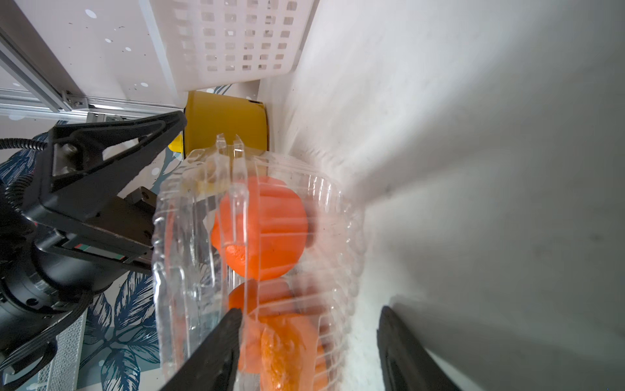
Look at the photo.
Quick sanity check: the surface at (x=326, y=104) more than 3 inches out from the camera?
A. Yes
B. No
A
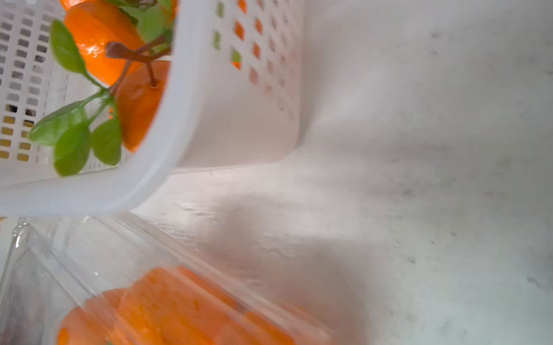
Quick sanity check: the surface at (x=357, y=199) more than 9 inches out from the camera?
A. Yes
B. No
B
